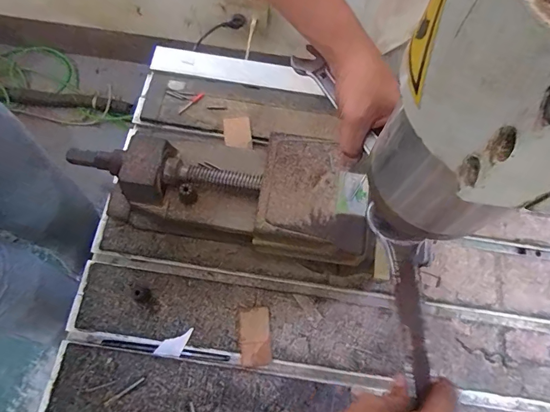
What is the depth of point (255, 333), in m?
0.489
